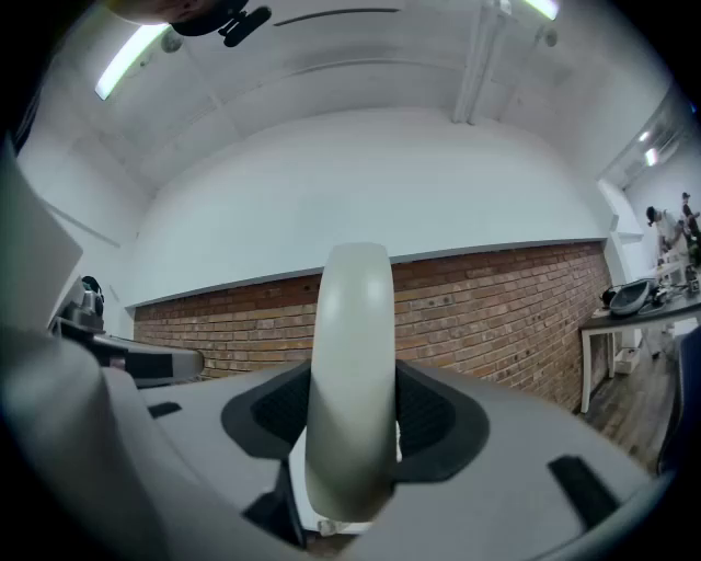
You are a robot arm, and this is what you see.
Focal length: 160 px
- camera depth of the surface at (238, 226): 33.1 inches
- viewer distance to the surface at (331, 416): 3.2 inches
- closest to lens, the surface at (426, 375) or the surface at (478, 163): the surface at (426, 375)
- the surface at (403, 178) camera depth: 33.7 inches
